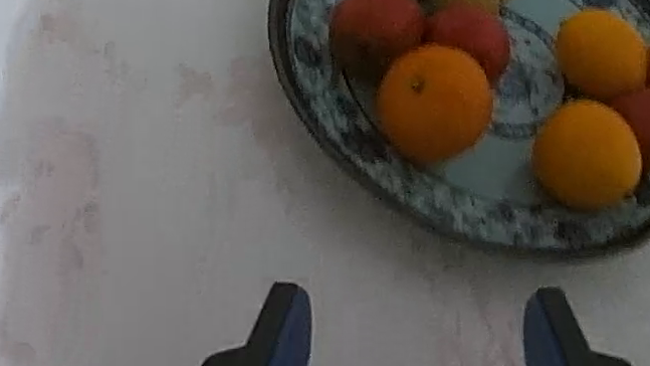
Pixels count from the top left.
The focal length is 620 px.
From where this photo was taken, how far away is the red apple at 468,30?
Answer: Approximately 20.3 cm.
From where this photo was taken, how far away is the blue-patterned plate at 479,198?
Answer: Approximately 19.6 cm.
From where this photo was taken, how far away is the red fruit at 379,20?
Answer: Approximately 19.3 cm.
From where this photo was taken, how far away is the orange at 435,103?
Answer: Approximately 17.9 cm.
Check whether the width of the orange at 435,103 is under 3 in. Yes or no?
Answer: yes
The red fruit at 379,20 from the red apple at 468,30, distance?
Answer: 3.1 cm or so.
